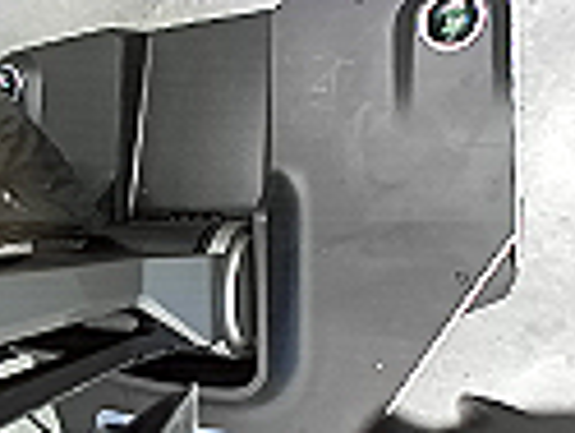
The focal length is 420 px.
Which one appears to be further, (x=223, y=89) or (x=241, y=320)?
(x=223, y=89)

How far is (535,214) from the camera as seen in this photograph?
2.041 feet

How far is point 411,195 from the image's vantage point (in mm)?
383

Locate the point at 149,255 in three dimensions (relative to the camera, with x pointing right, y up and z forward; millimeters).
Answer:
(-100, -28, 298)

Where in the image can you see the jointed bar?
(57, 301)

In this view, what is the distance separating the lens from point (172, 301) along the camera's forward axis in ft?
1.00

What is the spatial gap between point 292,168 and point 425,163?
124mm

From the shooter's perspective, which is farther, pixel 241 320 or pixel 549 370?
pixel 549 370

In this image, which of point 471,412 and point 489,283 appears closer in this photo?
point 471,412

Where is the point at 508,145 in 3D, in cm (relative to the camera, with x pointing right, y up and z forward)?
(19.0, 6.2, 36.6)

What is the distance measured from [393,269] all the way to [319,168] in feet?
0.38

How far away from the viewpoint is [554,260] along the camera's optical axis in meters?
0.62

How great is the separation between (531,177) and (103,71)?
0.60 meters

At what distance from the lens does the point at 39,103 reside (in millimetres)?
520

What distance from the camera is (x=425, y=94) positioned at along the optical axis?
385 millimetres

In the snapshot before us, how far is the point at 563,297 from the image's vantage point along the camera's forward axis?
619 millimetres

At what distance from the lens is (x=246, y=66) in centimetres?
48.1

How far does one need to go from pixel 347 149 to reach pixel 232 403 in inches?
10.43
